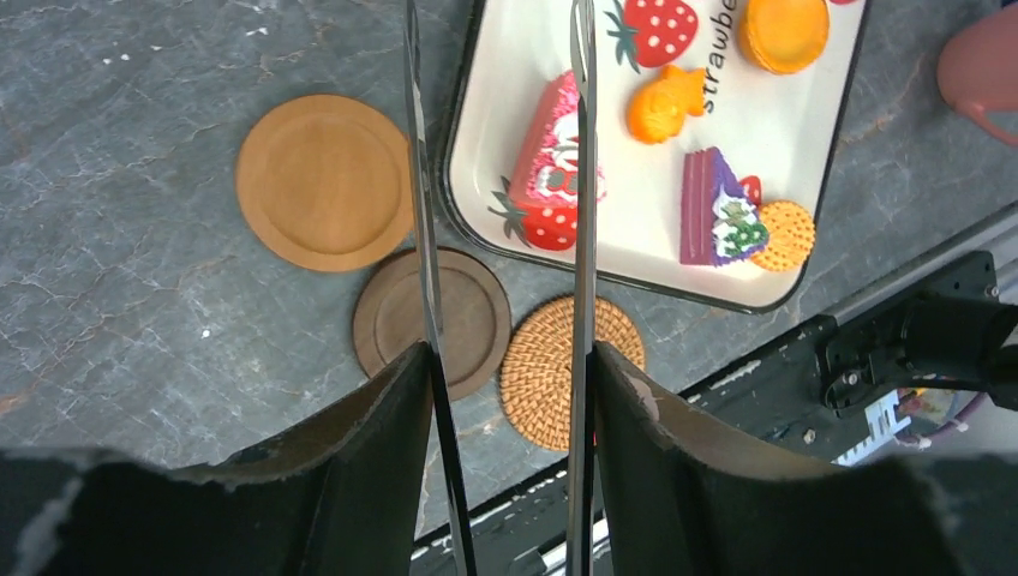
Input: When the light coaster @ (322,180) is moved to the orange donut, does it go right or left in the photo?
Output: right
Input: I need to know whether the orange fish is narrow enough for fingers that open to 7 cm. Is it?
Output: yes
Input: Which side is the orange donut on compared to the red strawberry cake slice @ (546,168) in the image, right or left?
Output: right
Input: Horizontally in the photo, is the path from the woven coaster @ (540,372) to the orange donut to the right or to the left?
Output: right
Input: Is the orange cookie to the left or right of the red strawberry cake slice @ (546,168) in the image?
Output: right
Input: Toward which side of the frame must the orange donut be moved to get to the dark coaster @ (474,318)? Say left or right.
Output: left
Input: Is the light coaster @ (322,180) narrower than a width of 14 cm?
Output: yes
